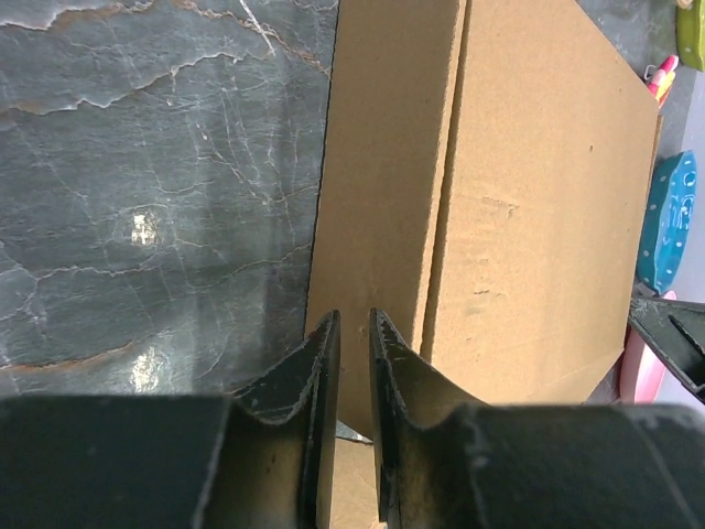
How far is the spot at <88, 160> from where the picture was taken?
12.5 cm
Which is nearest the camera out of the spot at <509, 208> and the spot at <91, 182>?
The spot at <91, 182>
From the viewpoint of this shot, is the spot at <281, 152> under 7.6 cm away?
Nope
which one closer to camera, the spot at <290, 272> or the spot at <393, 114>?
The spot at <393, 114>
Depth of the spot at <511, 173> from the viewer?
17.9 cm
